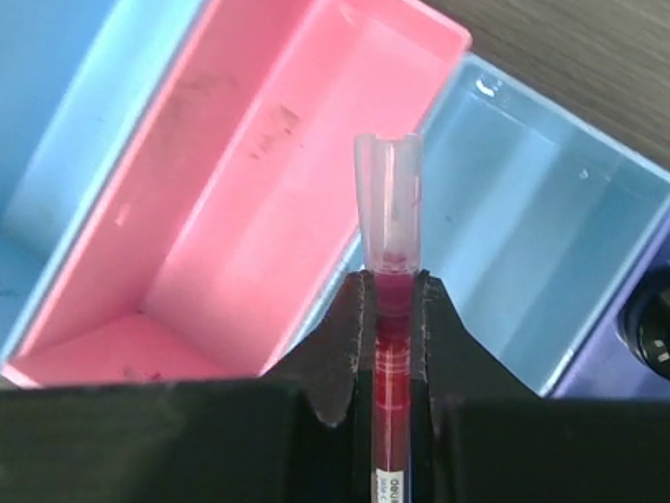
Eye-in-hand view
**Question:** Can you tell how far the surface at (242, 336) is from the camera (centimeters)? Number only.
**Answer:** 27.8

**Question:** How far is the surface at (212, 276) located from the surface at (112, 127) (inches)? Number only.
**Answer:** 3.0

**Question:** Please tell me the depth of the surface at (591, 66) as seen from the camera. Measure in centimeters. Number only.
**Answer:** 23.8

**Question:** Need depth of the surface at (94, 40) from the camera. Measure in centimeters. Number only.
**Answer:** 27.3

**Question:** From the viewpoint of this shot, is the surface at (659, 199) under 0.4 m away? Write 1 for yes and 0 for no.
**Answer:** 1

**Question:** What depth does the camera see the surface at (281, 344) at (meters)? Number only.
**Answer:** 0.267

